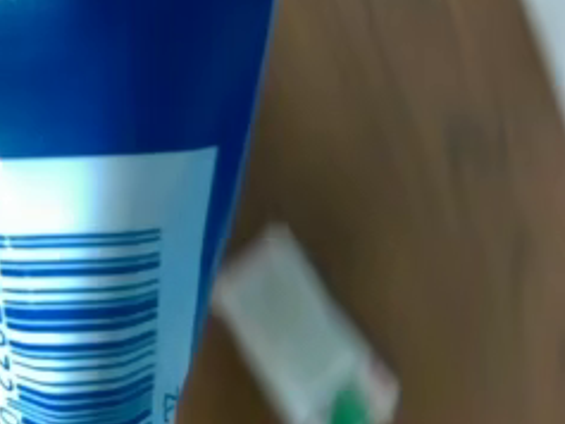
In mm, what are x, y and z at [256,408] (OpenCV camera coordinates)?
(-16, 112, 451)

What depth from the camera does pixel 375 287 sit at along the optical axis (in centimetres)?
49.7

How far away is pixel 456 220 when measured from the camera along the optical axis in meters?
0.53

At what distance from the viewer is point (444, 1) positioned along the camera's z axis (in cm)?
51.9

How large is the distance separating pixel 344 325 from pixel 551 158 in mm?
198

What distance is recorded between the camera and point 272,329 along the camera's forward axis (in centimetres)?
43.5

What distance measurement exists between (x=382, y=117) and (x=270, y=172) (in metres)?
0.09

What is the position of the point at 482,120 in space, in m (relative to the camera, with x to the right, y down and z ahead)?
(0.123, -0.059, 0.541)

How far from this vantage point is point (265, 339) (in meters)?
0.43

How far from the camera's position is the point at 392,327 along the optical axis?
50.5 centimetres

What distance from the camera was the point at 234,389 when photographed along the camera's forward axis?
443 mm

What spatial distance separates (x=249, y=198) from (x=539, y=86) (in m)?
0.23

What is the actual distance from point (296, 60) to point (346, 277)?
0.13 m

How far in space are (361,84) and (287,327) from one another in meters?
0.15

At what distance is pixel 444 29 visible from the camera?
20.47 inches

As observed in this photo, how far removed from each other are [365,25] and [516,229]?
0.17 m

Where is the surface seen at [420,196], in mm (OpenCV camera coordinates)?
(82, -10, 514)

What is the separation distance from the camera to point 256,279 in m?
0.44
